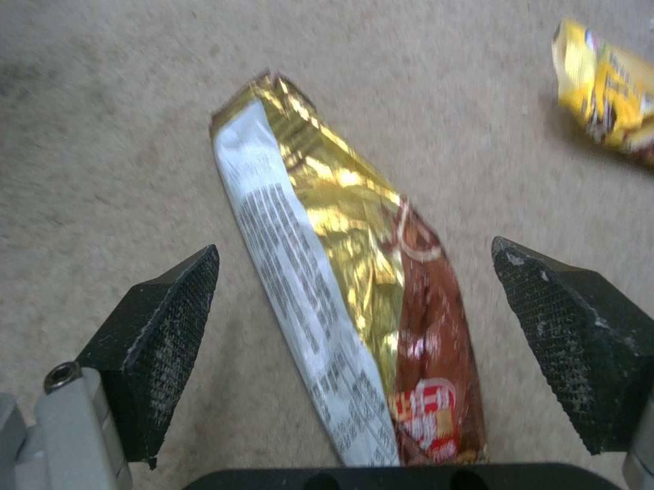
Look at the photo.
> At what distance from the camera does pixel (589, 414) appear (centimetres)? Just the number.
8.1
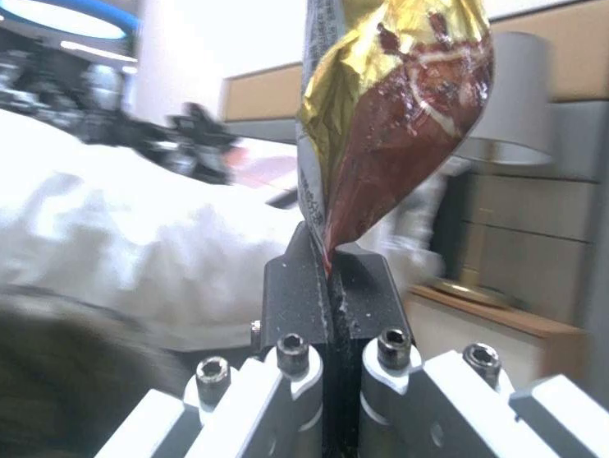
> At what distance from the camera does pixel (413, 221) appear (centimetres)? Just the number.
103.9
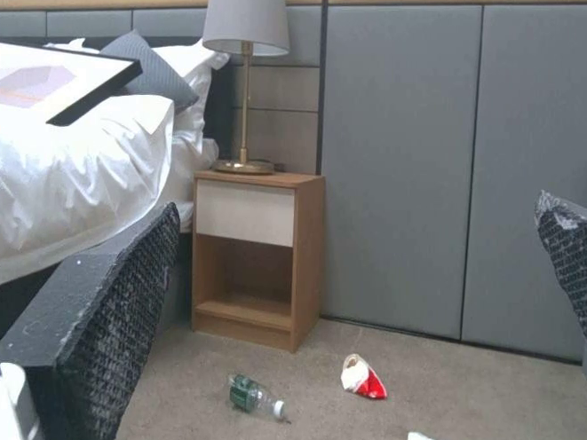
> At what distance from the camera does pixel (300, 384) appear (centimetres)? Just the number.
121.8
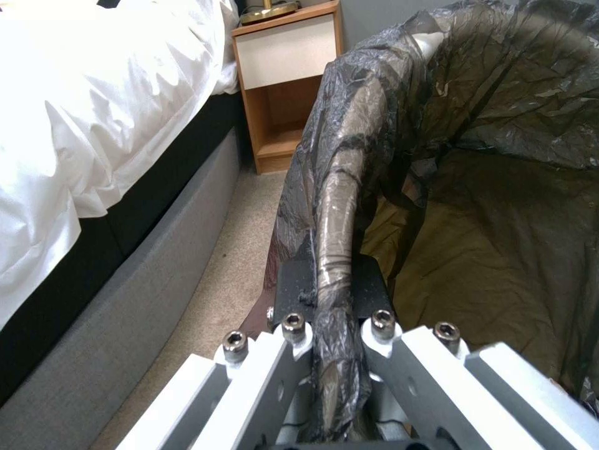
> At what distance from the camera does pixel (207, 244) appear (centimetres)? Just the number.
84.5
